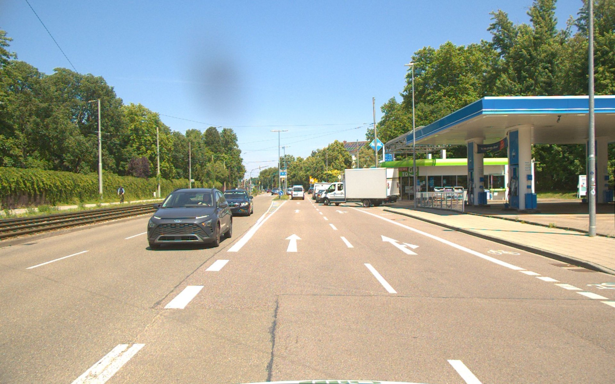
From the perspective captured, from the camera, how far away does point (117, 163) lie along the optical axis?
75.9m

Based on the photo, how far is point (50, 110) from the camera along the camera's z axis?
6028cm

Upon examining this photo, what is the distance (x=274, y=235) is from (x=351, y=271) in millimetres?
7341

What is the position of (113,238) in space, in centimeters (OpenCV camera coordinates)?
(-626, 150, 1631)

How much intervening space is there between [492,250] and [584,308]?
6.92 metres

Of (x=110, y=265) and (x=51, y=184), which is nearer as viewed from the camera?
(x=110, y=265)

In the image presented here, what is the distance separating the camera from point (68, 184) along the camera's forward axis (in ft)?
155

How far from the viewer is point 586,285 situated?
28.2ft

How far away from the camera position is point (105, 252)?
12.7 m

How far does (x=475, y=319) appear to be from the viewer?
245 inches

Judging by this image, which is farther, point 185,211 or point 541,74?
point 541,74

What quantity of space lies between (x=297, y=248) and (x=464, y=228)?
9.14 meters

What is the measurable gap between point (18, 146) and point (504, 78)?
4788 cm

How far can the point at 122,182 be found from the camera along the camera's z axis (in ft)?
206

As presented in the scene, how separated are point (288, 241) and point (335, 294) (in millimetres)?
7470

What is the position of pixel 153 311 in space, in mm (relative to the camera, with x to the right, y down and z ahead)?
(-1949, 1434, 6352)

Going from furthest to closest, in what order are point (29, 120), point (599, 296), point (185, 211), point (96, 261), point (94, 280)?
1. point (29, 120)
2. point (185, 211)
3. point (96, 261)
4. point (94, 280)
5. point (599, 296)

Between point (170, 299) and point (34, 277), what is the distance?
11.4 feet

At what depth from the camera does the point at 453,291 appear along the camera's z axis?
26.0 ft

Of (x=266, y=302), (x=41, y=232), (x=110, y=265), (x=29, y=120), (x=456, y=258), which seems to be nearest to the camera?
(x=266, y=302)

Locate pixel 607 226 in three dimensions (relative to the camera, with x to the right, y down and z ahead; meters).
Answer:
(10.57, 1.28, 18.56)

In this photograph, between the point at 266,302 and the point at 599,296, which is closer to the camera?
the point at 266,302

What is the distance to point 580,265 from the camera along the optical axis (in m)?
11.4
